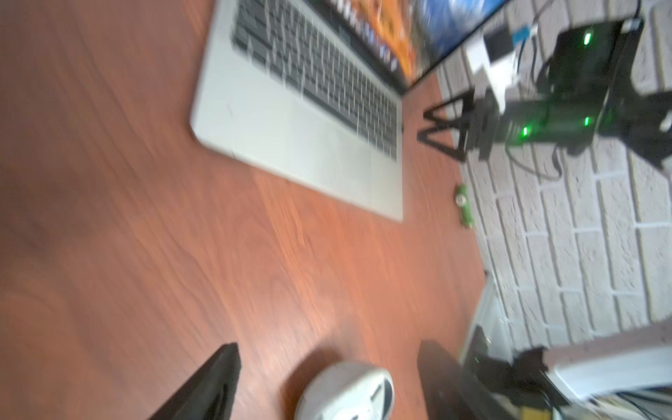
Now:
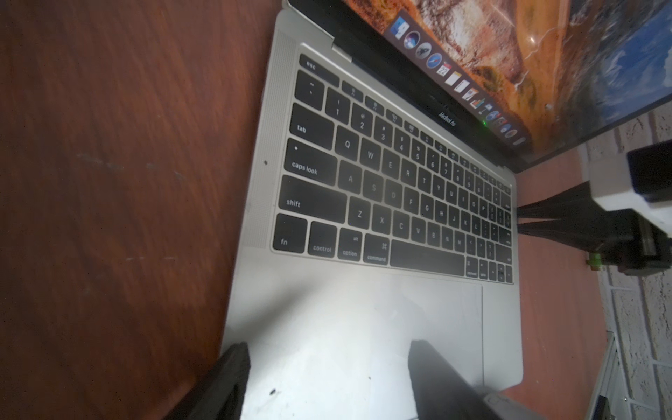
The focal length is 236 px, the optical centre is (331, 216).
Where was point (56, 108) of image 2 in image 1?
out of view
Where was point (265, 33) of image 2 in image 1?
out of view
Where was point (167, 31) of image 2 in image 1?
out of view
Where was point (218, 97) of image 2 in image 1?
out of view
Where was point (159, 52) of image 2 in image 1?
out of view
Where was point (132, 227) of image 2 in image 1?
out of view
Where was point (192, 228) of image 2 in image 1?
out of view
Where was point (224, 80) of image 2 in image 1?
out of view
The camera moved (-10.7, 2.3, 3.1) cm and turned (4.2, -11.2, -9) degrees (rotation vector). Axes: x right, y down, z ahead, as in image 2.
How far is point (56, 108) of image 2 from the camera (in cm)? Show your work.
Match in image 1: out of view, so can't triangulate
Depth by eye ≈ 8.3 cm
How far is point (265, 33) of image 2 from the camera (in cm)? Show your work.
Match in image 1: out of view, so can't triangulate
Depth by eye ≈ 12.8 cm
